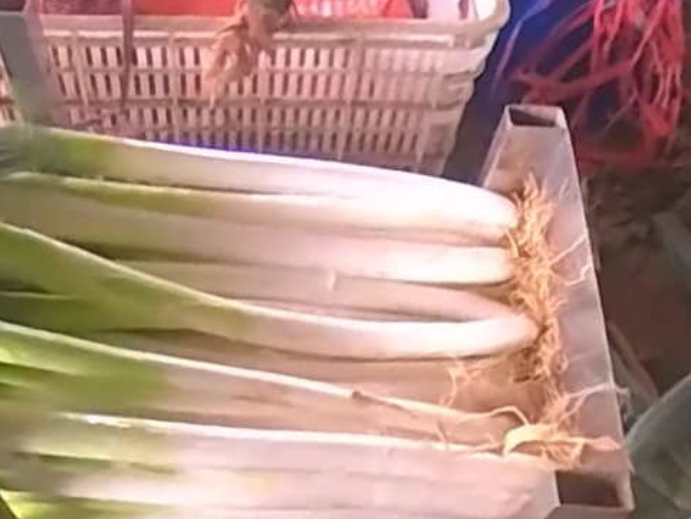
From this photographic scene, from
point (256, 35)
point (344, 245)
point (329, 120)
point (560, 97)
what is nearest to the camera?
point (344, 245)

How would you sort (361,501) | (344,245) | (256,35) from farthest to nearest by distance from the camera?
(256,35), (344,245), (361,501)

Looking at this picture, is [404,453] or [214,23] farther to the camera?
[214,23]

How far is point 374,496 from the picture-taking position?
531 mm

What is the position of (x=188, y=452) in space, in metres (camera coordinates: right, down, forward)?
(-0.087, 0.106, 0.481)

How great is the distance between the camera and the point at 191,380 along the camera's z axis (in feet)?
1.654

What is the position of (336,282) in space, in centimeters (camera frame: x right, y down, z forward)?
(-0.6, 1.6, 60.6)

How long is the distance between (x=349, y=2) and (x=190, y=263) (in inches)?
21.04

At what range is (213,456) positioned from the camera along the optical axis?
487mm

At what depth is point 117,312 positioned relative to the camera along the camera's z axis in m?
0.542

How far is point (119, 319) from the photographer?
1.792 ft

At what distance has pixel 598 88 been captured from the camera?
1.080 m

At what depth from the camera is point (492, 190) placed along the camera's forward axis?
0.673 meters

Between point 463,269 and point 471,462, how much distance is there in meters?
0.144

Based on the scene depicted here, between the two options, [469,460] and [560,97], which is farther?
[560,97]

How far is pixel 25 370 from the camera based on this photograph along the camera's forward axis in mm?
476

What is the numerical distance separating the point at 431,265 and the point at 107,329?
22.1 centimetres

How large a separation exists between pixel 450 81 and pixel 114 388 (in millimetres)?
468

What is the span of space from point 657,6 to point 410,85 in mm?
434

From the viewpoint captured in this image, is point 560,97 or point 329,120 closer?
point 329,120

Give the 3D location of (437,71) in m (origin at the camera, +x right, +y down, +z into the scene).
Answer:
(0.084, -0.174, 0.815)

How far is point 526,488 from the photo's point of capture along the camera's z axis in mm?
521

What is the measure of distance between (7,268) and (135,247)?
0.088 m
